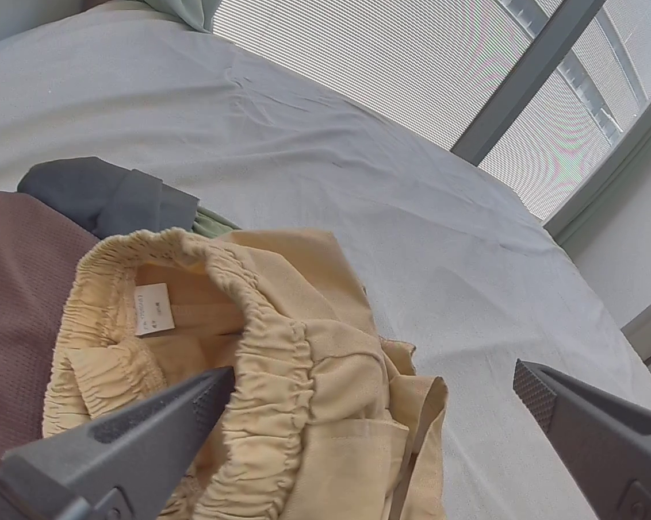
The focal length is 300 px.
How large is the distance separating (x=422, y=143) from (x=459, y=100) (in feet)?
1.347

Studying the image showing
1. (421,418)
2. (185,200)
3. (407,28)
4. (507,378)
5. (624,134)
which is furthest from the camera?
(624,134)

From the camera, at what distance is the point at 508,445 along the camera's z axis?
277 mm

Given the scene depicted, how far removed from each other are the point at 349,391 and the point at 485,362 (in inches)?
12.94

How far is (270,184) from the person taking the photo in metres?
0.389

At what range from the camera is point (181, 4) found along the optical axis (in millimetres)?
629

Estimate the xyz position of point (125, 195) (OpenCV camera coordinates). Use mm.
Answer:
(-155, -45, 205)

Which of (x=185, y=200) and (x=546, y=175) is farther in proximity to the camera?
(x=546, y=175)

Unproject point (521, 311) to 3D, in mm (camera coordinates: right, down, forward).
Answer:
(368, 109, 493)

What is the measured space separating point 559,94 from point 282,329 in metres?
1.724

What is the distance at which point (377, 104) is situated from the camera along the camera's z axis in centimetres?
113.4

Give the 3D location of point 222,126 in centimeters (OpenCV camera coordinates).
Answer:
(-16.3, -20.0, 42.3)

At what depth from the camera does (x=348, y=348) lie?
11.9cm

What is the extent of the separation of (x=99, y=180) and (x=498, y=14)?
4.843 ft

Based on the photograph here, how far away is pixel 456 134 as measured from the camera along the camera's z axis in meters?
1.323

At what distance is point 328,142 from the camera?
1.913ft

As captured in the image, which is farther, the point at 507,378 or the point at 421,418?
the point at 507,378

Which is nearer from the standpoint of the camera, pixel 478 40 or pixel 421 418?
pixel 421 418

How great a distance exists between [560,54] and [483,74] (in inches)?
15.51

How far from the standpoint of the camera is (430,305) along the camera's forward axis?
1.252ft

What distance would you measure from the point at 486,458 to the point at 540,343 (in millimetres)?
295

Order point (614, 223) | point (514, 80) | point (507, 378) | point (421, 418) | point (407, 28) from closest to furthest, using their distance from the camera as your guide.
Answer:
point (421, 418) → point (507, 378) → point (407, 28) → point (514, 80) → point (614, 223)

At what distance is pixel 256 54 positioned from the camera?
2.922ft
